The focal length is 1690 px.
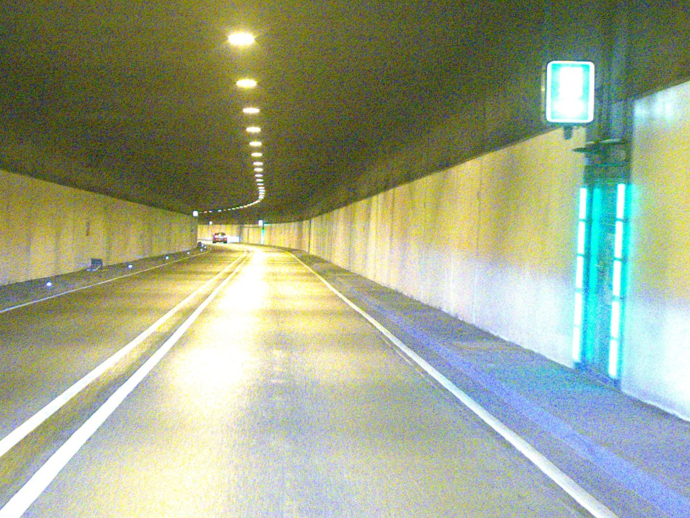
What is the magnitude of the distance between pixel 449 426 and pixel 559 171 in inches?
264

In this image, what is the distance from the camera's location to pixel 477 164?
28.6 metres

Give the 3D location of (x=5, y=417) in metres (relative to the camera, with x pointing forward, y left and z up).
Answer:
(13.73, 2.77, -1.28)

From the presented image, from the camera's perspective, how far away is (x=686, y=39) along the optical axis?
14.0 m

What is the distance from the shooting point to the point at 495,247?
83.9ft

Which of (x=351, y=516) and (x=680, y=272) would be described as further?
(x=680, y=272)

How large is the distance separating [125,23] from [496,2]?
5987mm

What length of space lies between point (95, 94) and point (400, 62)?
40.3 feet

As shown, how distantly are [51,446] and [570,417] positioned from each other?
14.4 feet

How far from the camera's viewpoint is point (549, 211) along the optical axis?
20654mm

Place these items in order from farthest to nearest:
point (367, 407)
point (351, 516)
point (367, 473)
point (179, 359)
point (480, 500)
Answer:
point (179, 359) > point (367, 407) > point (367, 473) > point (480, 500) > point (351, 516)

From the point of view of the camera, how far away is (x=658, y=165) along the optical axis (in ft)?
47.9

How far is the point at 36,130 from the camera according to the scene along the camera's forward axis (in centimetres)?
4200

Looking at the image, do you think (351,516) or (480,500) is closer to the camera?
(351,516)

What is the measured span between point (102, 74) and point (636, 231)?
2291 centimetres

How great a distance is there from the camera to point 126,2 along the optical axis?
26.0 meters

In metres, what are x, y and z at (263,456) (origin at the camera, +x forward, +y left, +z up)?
(11.92, 0.57, -1.38)

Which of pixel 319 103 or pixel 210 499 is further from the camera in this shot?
pixel 319 103

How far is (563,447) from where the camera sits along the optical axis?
12851 millimetres

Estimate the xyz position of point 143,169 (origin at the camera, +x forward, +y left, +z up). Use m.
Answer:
(74.11, 8.85, 3.92)

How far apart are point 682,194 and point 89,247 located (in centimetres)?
4290

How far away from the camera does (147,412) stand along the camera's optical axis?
14.7 m

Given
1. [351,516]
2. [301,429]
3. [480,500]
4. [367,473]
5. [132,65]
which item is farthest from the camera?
[132,65]
